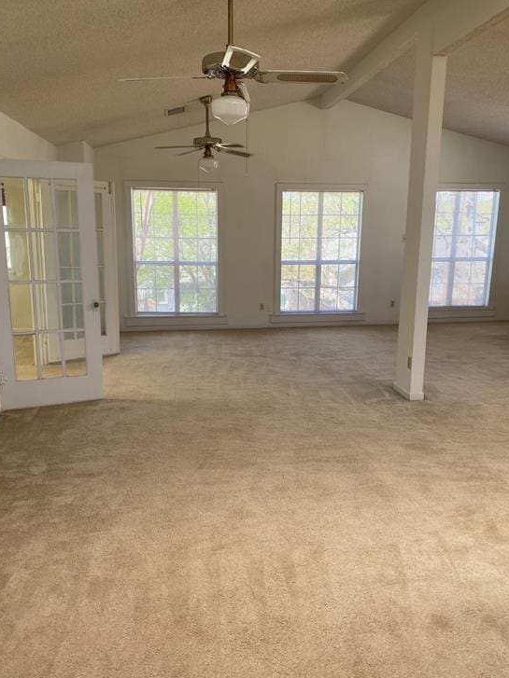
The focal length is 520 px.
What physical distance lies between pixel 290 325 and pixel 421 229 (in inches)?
159

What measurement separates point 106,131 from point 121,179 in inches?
56.2

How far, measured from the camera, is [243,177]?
7844 mm

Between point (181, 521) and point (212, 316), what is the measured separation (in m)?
5.51

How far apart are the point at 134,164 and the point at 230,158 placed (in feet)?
4.59

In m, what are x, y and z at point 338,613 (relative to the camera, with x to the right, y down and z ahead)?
(0.34, 1.13, 2.13)

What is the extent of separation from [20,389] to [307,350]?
3.56 metres

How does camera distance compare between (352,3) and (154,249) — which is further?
(154,249)

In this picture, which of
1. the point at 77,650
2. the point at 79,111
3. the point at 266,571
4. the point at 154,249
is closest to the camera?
the point at 77,650

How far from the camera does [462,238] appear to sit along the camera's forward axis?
28.6ft

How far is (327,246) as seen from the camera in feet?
27.2

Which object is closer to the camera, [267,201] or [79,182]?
[79,182]

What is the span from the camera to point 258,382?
535 cm

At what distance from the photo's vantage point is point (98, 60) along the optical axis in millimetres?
3594

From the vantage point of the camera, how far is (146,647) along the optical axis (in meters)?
1.95

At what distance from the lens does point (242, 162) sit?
25.7 ft

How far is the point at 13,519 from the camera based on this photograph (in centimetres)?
280

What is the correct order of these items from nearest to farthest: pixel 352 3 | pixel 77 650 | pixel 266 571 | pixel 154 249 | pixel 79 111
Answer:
pixel 77 650
pixel 266 571
pixel 352 3
pixel 79 111
pixel 154 249

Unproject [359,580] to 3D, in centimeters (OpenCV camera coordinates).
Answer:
(47, 109, 233)

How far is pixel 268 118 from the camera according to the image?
7.78m

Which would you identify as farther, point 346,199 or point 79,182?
point 346,199

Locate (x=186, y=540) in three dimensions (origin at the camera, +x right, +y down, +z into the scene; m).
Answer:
(-0.34, 1.02, 2.63)

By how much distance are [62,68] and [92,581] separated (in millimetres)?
3254
